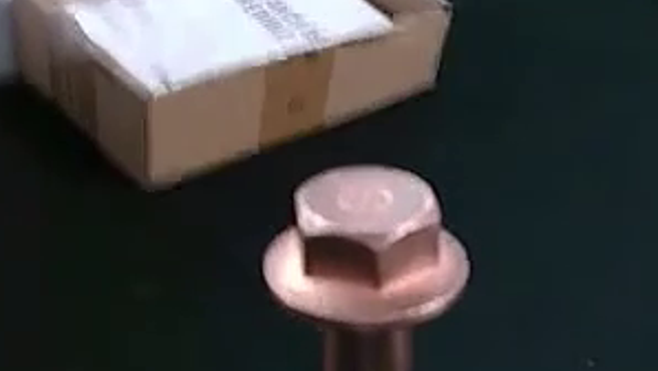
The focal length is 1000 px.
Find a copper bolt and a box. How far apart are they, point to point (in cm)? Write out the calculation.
Copper bolt: at (367, 266), depth ≈ 9.6 cm
Box: at (166, 138), depth ≈ 41.5 cm
Offset across the image ≈ 11.6 cm
Depth offset = 41.5 - 9.6 = 31.9 cm
Total distance = sqrt(offset across the image^2 + depth offset^2) = sqrt(11.6^2 + 31.9^2) = 33.9 cm
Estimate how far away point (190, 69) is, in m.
0.43
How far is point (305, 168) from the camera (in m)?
0.47
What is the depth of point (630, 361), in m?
0.43
